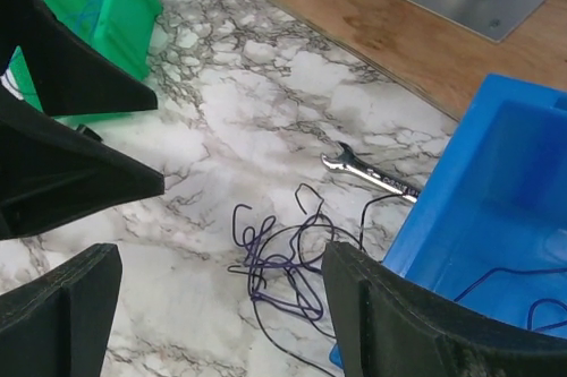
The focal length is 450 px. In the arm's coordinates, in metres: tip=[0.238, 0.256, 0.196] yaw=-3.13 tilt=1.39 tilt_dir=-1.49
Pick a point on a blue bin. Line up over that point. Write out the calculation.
Blue bin: at (512, 180)
Spot straight below the gripper: (332, 344)
Error right in the image: about 0.121 m
Error up in the image: about 0.071 m
Image right, in the arm's axes = (cos(yaw), sin(yaw)) = (cos(-3.13), sin(-3.13)) = (-1.000, -0.012)
Image up, in the arm's axes = (-sin(yaw), cos(yaw)) = (0.012, -1.000)
Move = error right * image right + error up * image up = 0.121 * (-1.000, -0.012) + 0.071 * (0.012, -1.000) = (-0.120, -0.072) m
Goal = tip + move = (0.238, 0.256) + (-0.120, -0.072) = (0.118, 0.184) m
Distance to move = sqrt((-0.120)^2 + (-0.072)^2) = 0.140 m
Lined up before the move (within 0.02 m)? 0.140 >= 0.02, so no
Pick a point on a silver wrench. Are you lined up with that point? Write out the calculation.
Silver wrench: at (345, 163)
Spot straight below the gripper: (332, 344)
Error right in the image: about 0.027 m
Error up in the image: about 0.131 m
Image right, in the arm's axes = (cos(yaw), sin(yaw)) = (cos(-3.13), sin(-3.13)) = (-1.000, -0.012)
Image up, in the arm's axes = (-sin(yaw), cos(yaw)) = (0.012, -1.000)
Move = error right * image right + error up * image up = 0.027 * (-1.000, -0.012) + 0.131 * (0.012, -1.000) = (-0.025, -0.131) m
Goal = tip + move = (0.238, 0.256) + (-0.025, -0.131) = (0.213, 0.125) m
Distance to move = sqrt((-0.025)^2 + (-0.131)^2) = 0.133 m
Lined up (within 0.02 m)? 0.133 >= 0.02, so no
